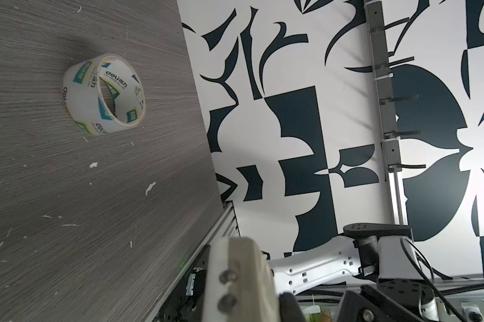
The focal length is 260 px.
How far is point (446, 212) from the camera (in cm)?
65.7
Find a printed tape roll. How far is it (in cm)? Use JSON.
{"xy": [98, 90], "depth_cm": 28.6}
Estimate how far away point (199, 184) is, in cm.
60.3
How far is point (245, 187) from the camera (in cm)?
76.9
